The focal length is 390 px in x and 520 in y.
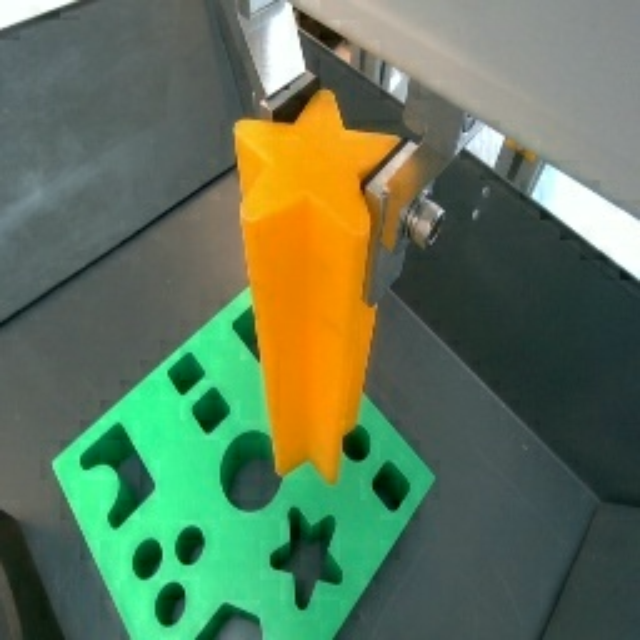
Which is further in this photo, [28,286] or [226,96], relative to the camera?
[226,96]

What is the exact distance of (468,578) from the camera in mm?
345

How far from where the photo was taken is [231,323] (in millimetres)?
397

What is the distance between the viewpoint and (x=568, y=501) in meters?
0.380

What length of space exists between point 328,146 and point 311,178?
0.046ft

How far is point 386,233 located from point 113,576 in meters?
0.292

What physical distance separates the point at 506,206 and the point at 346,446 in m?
0.220

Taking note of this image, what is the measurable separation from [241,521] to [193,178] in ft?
1.246

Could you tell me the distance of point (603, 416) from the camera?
1.147 ft

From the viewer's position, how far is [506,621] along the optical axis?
0.332 metres

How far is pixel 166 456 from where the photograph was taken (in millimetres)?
331

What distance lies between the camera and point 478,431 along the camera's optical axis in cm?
41.0

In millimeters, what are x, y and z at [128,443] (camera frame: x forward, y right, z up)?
(366, -174, -88)

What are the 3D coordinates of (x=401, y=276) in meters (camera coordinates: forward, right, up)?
(0.474, 0.107, 0.040)

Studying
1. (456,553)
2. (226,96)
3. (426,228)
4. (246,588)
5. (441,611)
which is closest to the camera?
(426,228)

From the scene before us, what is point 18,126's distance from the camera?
427 mm

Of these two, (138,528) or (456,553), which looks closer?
(138,528)

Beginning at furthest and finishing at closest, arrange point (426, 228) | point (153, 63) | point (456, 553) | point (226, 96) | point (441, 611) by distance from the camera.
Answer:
point (226, 96) > point (153, 63) > point (456, 553) > point (441, 611) > point (426, 228)

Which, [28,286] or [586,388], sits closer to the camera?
[586,388]

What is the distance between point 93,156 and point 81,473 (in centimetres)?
30.2

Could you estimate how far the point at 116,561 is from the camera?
29.2cm

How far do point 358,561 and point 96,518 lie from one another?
208 millimetres

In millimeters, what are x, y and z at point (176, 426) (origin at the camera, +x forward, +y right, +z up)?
(343, -120, -71)
